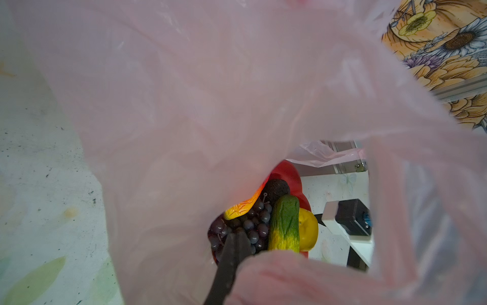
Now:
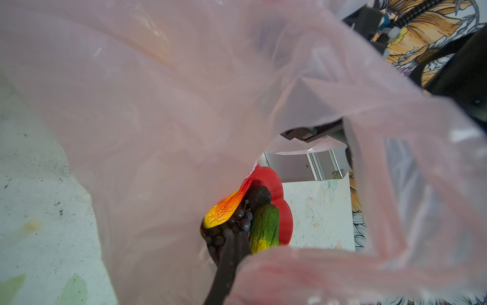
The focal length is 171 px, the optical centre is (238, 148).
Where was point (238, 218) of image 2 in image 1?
[258, 210]
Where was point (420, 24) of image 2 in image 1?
[450, 6]
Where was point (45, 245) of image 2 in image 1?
[82, 230]
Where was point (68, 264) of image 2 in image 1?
[101, 249]
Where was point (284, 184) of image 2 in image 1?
[302, 178]
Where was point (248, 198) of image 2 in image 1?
[266, 191]
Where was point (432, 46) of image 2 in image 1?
[464, 30]
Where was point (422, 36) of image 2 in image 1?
[453, 20]
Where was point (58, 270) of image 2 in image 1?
[93, 254]
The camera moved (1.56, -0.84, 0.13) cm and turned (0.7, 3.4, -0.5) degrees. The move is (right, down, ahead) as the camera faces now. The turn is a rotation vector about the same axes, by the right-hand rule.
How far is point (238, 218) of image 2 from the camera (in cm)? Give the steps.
Match in image 1: (258, 210)
Lens distortion: small
Corrected for the turn = (258, 210) rotated by (-0.7, -3.4, 0.5) degrees = (247, 212)
Disparity in x = 247 - 238 = 9 px, too small to triangulate
Estimated depth: about 30.2 cm
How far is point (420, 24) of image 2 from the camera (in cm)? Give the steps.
Match in image 1: (450, 6)
Lens distortion: small, but non-square pixels can throw off triangulation
Estimated depth: about 44.4 cm
